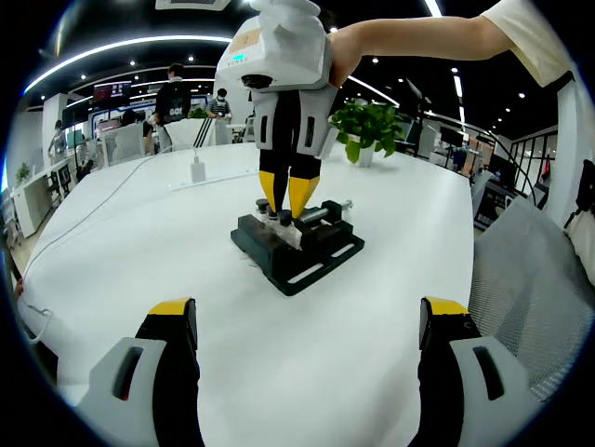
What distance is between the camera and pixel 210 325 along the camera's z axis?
0.14 metres

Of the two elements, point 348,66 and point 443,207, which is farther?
point 443,207

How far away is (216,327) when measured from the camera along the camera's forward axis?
0.14 meters

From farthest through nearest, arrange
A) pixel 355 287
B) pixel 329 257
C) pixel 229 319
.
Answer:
1. pixel 329 257
2. pixel 355 287
3. pixel 229 319

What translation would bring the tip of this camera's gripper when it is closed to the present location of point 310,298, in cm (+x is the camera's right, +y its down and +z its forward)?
(0.4, 2.6, 7.6)

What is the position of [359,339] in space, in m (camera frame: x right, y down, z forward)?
(0.051, 0.112, 0.150)

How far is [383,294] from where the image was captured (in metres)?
0.20

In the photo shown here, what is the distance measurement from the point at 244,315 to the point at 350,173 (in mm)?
596

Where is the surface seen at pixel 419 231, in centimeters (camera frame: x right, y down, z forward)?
(23.1, 2.9, 34.4)

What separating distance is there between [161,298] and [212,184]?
34.5 cm

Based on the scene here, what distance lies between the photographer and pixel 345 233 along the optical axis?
279mm

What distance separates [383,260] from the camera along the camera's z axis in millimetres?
258

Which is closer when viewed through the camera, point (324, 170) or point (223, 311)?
point (223, 311)

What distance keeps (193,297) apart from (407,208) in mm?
476

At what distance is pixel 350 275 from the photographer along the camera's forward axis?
0.744 ft

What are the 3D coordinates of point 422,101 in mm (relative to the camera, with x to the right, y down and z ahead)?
(1384, -1338, 1702)

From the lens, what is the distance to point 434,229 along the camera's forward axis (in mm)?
356

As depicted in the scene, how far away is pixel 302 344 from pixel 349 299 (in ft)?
0.24

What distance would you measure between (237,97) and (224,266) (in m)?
4.87

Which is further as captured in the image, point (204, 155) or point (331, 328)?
point (204, 155)

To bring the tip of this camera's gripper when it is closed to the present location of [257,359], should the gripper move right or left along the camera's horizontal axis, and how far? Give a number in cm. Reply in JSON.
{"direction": "left", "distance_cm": 4.1}

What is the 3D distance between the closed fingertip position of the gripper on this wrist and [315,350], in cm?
5.9

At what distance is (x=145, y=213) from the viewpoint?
0.956 feet

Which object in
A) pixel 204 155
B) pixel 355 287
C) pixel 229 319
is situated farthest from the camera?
pixel 204 155

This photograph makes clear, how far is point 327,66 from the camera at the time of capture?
0.12 meters

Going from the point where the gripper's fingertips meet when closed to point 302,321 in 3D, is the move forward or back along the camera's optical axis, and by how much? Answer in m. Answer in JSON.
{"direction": "forward", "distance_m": 0.050}

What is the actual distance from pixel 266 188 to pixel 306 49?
0.14m
